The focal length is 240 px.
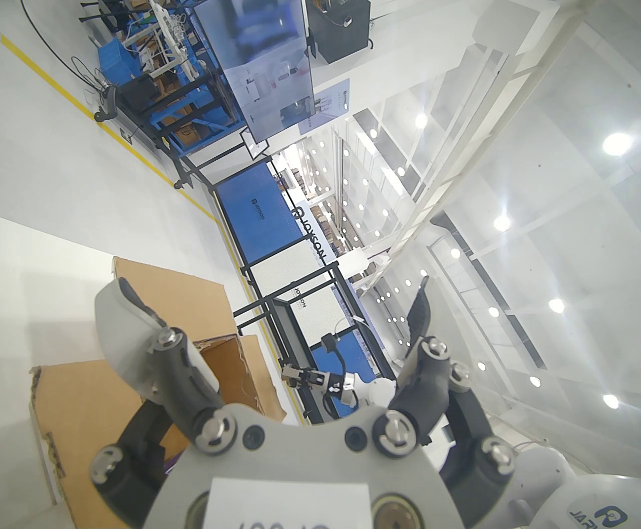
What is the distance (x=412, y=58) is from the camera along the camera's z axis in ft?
10.76

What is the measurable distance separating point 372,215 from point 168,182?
4.55m

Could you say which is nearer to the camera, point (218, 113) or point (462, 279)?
point (218, 113)

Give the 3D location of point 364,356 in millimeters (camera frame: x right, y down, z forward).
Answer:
(728, 1092, 2973)

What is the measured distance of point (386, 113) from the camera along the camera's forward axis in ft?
15.44

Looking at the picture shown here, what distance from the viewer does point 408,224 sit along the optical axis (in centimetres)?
529.1

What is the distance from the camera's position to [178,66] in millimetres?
2389

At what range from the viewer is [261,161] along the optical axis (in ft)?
12.27

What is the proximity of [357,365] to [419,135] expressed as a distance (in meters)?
4.52

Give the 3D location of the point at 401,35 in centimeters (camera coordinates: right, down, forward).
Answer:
(129.7, -316.4, 304.4)

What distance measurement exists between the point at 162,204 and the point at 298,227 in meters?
1.80

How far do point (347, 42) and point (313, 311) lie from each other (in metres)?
3.56

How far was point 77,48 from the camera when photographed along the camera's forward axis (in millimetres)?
1822

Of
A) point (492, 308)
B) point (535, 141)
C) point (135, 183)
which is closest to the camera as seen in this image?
point (135, 183)

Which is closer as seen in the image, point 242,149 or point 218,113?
point 218,113

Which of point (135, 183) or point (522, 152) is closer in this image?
point (135, 183)

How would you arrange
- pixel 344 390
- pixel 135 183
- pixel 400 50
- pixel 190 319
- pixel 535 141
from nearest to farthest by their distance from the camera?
pixel 190 319
pixel 344 390
pixel 135 183
pixel 400 50
pixel 535 141

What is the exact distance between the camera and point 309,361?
1.25 m

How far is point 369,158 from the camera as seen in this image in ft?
16.89

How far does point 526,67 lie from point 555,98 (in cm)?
73.0

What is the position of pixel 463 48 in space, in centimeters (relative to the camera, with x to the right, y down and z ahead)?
(245.5, -343.4, 343.1)

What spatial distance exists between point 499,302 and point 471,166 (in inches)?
116.11

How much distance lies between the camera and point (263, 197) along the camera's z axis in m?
3.65
